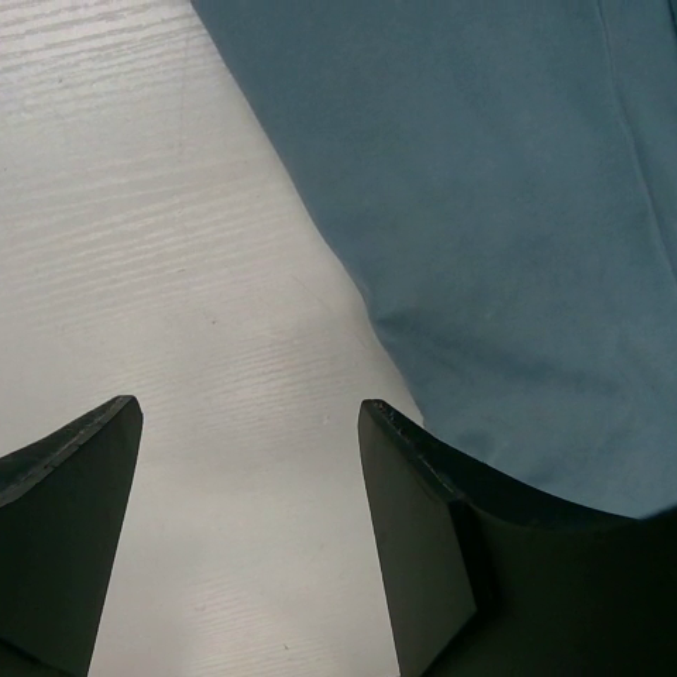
TCP lateral offset to the cloth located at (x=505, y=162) = 10 centimeters to the right.
fingertips to the cloth along approach axis = 12 centimeters.
